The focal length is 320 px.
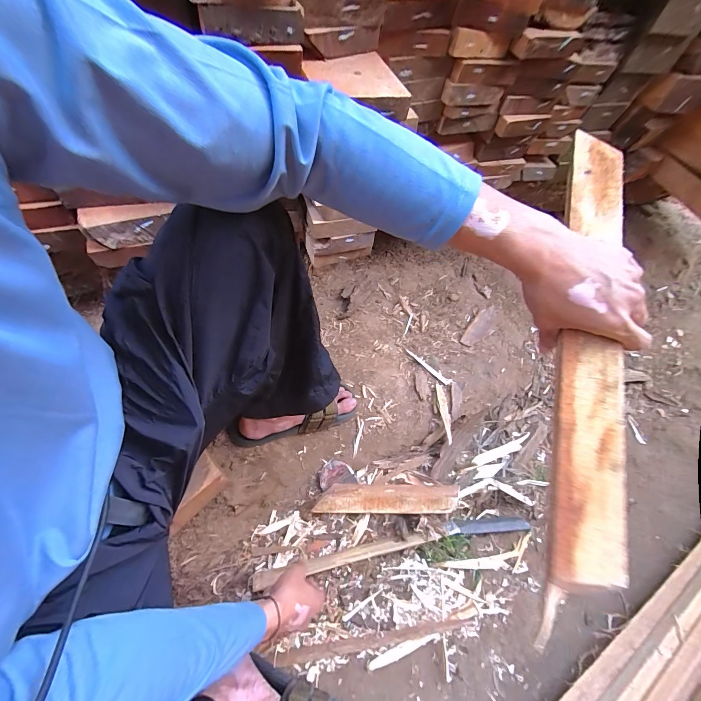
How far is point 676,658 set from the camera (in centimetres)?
43.7

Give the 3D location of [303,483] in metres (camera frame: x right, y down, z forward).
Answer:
(-0.100, 0.282, 0.690)

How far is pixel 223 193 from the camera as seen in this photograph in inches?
10.58

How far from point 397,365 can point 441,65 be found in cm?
56.7

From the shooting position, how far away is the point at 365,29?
1.458 ft

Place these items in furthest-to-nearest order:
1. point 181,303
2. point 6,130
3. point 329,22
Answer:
point 329,22 > point 181,303 > point 6,130

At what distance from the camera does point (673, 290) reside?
1.09 metres

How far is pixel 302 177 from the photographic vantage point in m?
0.27

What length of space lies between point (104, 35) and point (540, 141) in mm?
835

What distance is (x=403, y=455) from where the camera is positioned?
0.74 meters

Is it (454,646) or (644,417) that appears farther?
(644,417)

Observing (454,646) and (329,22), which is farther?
(454,646)

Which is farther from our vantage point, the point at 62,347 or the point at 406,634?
the point at 406,634

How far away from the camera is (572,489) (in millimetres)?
282

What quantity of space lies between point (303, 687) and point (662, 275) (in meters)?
1.47

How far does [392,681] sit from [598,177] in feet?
2.63

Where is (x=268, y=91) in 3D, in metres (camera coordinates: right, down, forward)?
(-0.058, -0.183, 0.229)

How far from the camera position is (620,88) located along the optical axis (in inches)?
27.29

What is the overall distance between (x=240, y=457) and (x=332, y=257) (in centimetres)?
43.6

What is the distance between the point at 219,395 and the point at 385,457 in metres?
0.44

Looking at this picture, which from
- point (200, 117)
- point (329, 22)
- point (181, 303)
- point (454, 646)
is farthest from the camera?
point (454, 646)

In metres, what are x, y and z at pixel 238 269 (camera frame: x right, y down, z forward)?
(-0.112, -0.081, 0.327)

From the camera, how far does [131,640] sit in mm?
298
